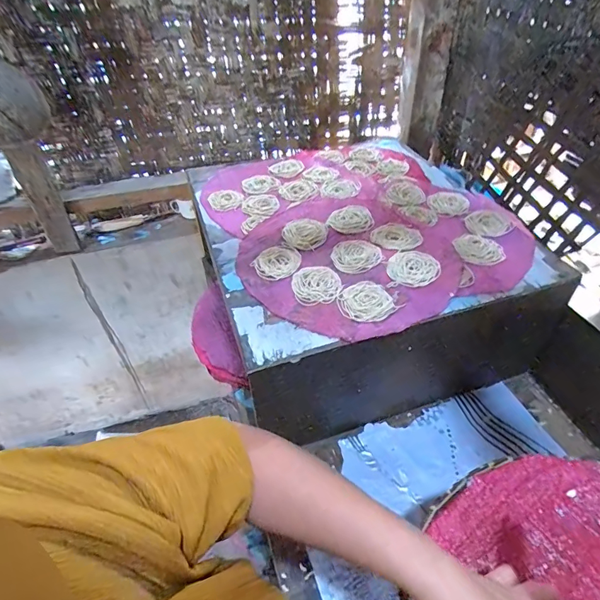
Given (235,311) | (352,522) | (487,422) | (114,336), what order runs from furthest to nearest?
(114,336)
(487,422)
(235,311)
(352,522)

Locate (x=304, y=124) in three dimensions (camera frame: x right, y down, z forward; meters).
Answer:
(0.011, -0.487, 1.112)

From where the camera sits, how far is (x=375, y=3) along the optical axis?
0.977 m

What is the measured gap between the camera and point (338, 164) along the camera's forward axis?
88.9 cm

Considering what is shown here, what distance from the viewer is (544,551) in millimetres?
374

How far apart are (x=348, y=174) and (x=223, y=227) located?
0.982 feet

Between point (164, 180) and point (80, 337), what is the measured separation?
0.543 metres

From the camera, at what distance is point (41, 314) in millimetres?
1118

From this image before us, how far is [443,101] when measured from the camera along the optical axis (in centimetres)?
107.2

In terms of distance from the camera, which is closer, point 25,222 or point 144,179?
point 25,222

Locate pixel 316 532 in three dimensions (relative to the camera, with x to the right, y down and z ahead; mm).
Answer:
(13, 181, 311)

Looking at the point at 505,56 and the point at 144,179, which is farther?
the point at 144,179

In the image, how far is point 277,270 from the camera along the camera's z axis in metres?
0.636

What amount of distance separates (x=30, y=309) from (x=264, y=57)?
0.911 meters

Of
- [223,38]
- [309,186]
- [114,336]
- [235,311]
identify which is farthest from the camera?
[114,336]

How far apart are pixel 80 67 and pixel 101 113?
10.7cm

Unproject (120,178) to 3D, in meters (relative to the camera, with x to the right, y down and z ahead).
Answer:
(-0.491, -0.331, 1.095)

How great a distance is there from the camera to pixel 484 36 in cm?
90.3

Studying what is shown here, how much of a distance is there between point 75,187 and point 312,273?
79.6 cm

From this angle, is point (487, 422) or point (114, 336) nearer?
point (487, 422)

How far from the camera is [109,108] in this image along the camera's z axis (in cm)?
106.9

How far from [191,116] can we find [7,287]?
0.649 metres

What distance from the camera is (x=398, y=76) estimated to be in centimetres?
109.9
